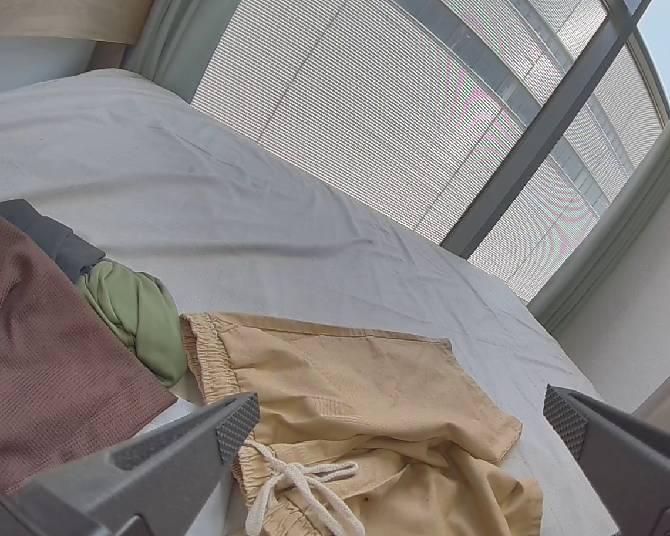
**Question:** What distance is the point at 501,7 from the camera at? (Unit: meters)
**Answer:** 0.895

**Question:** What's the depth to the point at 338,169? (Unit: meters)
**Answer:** 1.219

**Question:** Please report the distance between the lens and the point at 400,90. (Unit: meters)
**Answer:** 1.073

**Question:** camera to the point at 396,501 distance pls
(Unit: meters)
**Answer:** 0.245

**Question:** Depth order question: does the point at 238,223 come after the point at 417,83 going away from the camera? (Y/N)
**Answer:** N.

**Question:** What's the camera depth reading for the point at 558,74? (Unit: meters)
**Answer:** 1.076

